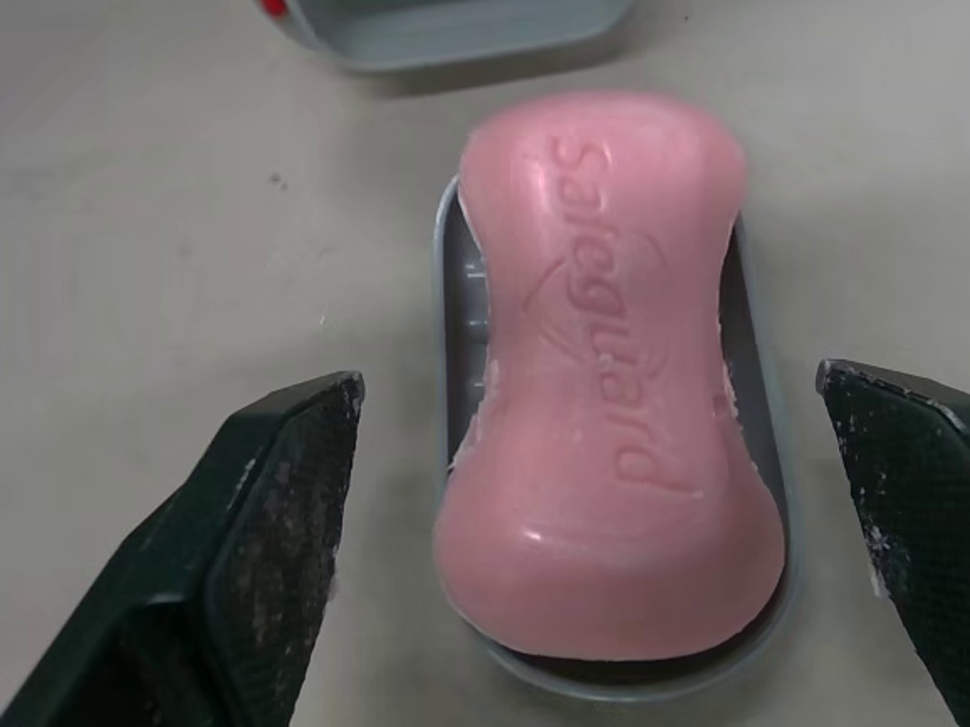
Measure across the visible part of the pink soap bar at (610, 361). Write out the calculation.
Physical size ~ 8.7 cm
Endpoints: (610, 93), (610, 659)
Apparent size = 659 - 93 = 566 px
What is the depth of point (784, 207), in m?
0.132
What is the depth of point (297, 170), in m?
0.141
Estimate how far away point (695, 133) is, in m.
0.109
